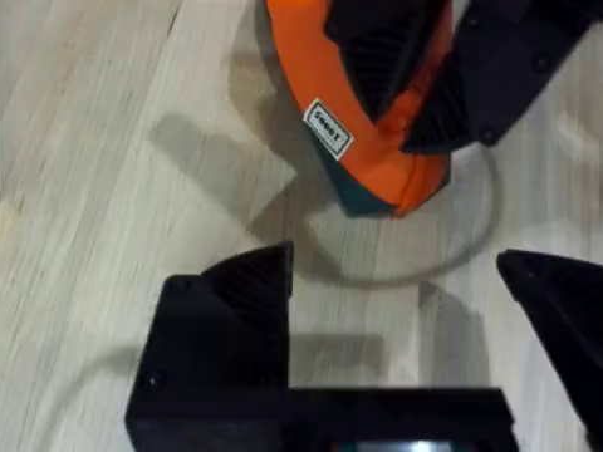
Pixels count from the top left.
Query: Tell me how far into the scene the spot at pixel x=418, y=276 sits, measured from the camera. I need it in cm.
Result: 30.9 cm
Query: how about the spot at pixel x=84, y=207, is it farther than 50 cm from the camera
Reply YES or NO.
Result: NO
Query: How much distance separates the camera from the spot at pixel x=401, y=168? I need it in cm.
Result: 27.2 cm
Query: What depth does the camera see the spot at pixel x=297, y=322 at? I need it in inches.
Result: 11.5 in
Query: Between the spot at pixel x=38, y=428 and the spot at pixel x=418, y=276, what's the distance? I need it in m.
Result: 0.250 m
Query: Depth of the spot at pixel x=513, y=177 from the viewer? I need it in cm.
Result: 33.9 cm
